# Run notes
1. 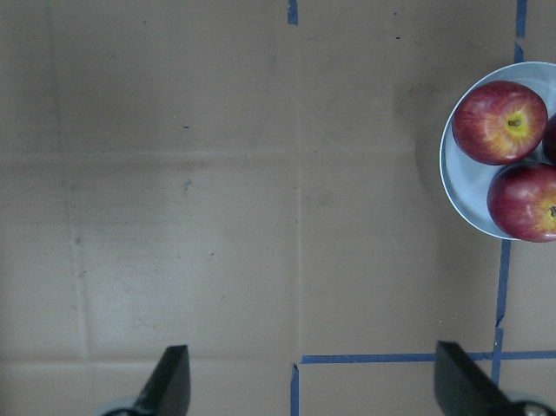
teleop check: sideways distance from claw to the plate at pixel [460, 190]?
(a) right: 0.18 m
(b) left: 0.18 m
a
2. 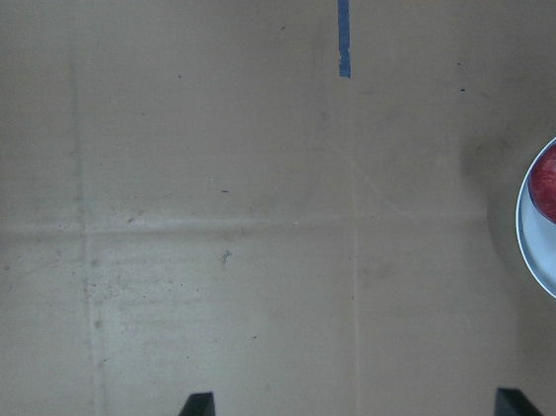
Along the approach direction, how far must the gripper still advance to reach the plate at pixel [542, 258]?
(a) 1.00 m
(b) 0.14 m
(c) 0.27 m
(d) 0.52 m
c
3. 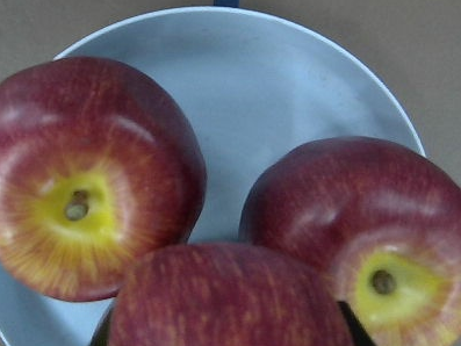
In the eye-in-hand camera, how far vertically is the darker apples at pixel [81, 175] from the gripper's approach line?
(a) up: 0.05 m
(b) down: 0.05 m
a
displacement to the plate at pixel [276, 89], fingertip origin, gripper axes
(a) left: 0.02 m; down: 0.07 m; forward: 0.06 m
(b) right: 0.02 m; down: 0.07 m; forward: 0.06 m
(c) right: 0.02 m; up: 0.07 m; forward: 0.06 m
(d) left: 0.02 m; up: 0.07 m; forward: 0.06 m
c
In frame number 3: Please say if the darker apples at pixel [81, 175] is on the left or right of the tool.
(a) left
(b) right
a
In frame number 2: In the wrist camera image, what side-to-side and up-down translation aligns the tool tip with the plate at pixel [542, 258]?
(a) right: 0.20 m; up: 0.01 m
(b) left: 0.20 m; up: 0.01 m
a
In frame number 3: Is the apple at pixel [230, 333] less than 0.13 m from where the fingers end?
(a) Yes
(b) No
a
